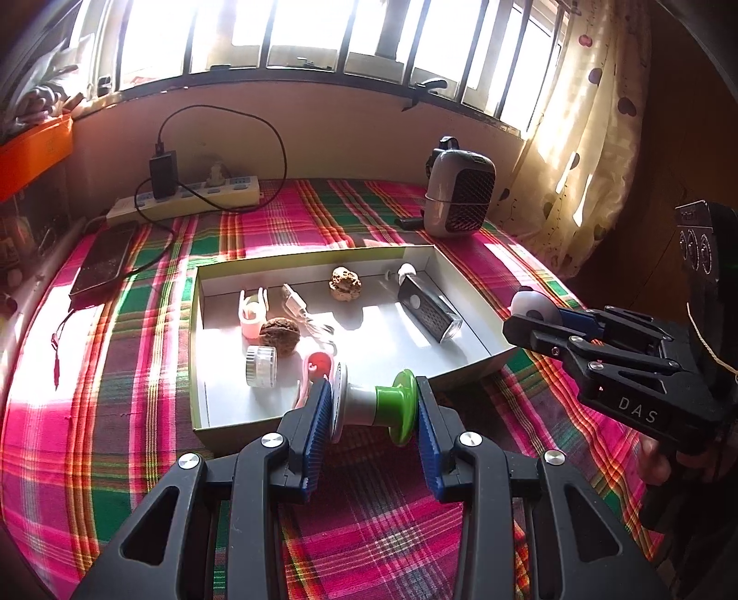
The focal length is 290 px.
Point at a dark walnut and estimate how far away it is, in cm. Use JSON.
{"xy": [280, 332], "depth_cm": 19.1}
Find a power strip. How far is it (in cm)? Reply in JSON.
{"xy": [239, 192], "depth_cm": 35.8}
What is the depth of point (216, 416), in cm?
15.7
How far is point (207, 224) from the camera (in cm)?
32.2
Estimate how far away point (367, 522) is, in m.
0.132
